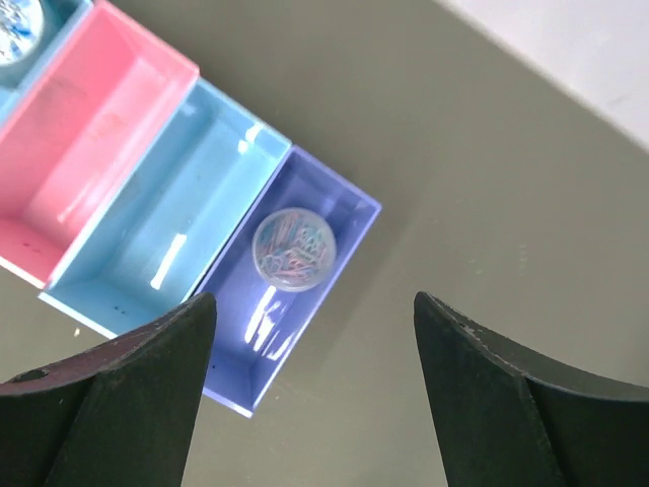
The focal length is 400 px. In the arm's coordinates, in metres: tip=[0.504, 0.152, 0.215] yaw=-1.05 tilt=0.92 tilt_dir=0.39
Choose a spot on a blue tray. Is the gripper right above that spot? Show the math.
Blue tray: pixel (56, 28)
Where the gripper would land: (284, 282)
Gap right in the image ≈ -0.144 m
Gap up in the image ≈ 0.157 m
Image right, in the arm's axes = (cos(yaw), sin(yaw)) = (cos(-1.05), sin(-1.05)) = (0.498, -0.867)
Image up, in the arm's axes = (-sin(yaw), cos(yaw)) = (0.867, 0.498)
Move = gap right × image right + gap up × image up = -0.144 × (0.498, -0.867) + 0.157 × (0.867, 0.498) = (0.064, 0.203) m
Target = tip + move = (0.504, 0.152) + (0.064, 0.203) = (0.568, 0.355) m
Distance to move = √(0.064² + 0.203²) = 0.213 m
Lined up (within 0.02 m)? 0.213 ≥ 0.02, so no
